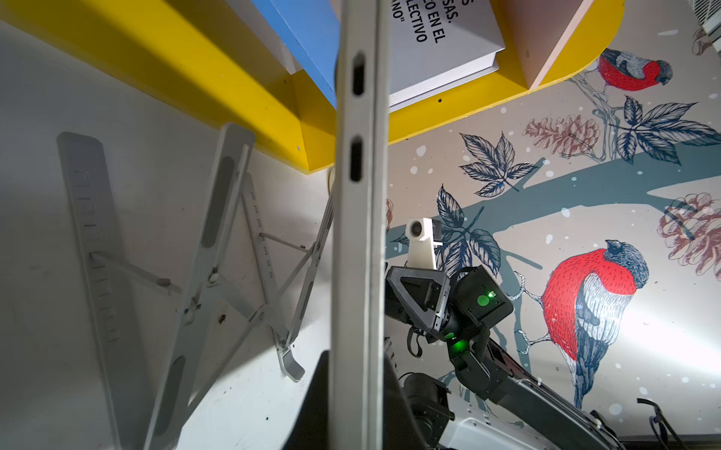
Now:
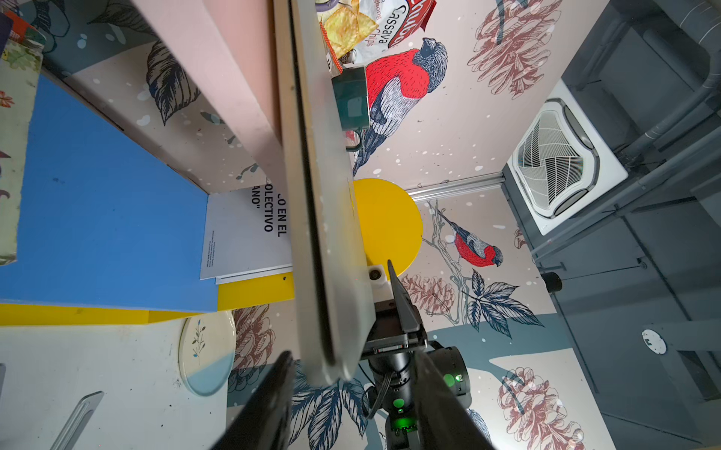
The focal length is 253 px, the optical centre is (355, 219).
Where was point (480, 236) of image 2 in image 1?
[637, 52]
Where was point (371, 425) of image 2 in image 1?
[504, 267]
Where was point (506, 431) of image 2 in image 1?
[668, 258]
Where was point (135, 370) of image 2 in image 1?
[313, 209]
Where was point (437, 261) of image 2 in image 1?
[574, 97]
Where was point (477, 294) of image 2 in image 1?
[631, 123]
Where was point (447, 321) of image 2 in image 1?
[589, 160]
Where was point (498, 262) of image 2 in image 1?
[665, 79]
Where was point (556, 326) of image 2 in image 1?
out of view
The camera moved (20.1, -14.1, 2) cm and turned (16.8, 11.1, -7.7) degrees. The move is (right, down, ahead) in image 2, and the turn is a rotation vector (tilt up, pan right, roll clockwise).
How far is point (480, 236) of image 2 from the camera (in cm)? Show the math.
Match in image 1: (637, 52)
Lens distortion: small, but non-square pixels can throw off triangulation
Depth ~ 83.5 cm
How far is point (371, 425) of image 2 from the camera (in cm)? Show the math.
Match in image 1: (504, 267)
Lens distortion: small, but non-square pixels can throw off triangulation
Depth ~ 67.3 cm
